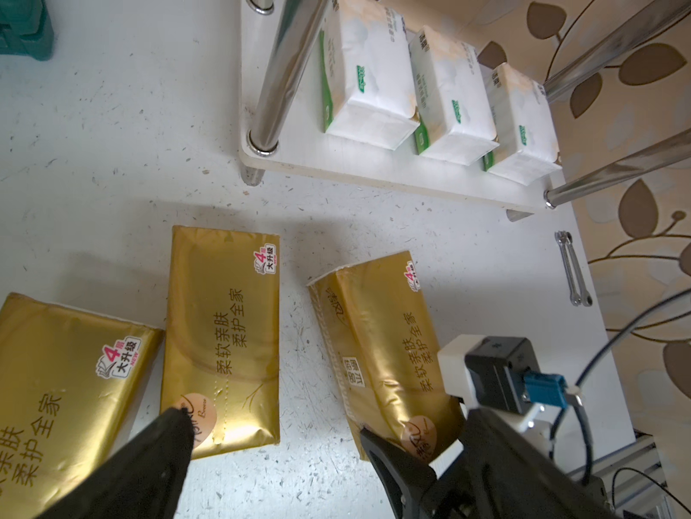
### Say whether the tabletop at [95, 157] sits closer to the lens than the point at [200, 305] does.
1: Yes 2: No
2

### Give me the direct distance from the point at [200, 305] to the tabletop at [95, 157].
1: 9.0 centimetres 2: 18.2 centimetres 3: 36.9 centimetres 4: 74.9 centimetres
2

### distance the point at [553, 346] and the point at [572, 355]
1: 5.3 centimetres 2: 1.1 centimetres 3: 11.3 centimetres 4: 2.5 centimetres
1

### What's the camera depth reading for the point at [212, 65]?
1: 33.3 centimetres 2: 16.2 centimetres
1

### Which is farther away in this picture, the point at [553, 346] or the point at [401, 300]?
1: the point at [553, 346] 2: the point at [401, 300]
1

### Is the point at [95, 282] or is the point at [512, 437] the farther one from the camera?
1: the point at [95, 282] 2: the point at [512, 437]
1

### How far away does the point at [572, 355] sit from the point where this was shot?
1: 28.2 centimetres 2: 97.3 centimetres 3: 180.8 centimetres 4: 52.4 centimetres
4

